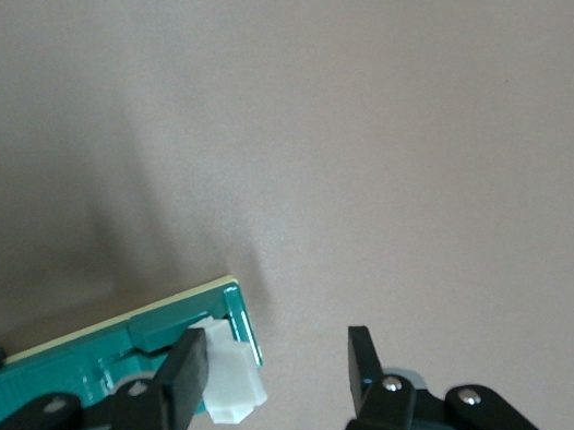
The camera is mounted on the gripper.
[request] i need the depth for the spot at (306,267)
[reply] Roughly 241 mm.
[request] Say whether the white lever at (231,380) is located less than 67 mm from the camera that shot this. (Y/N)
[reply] N.
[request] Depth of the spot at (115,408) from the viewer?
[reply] Roughly 113 mm.
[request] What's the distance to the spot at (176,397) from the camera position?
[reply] Roughly 127 mm.
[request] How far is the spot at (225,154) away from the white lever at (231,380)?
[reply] Roughly 123 mm.
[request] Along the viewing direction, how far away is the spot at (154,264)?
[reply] Roughly 217 mm.
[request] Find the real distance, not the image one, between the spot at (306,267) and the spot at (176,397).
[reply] Roughly 125 mm.
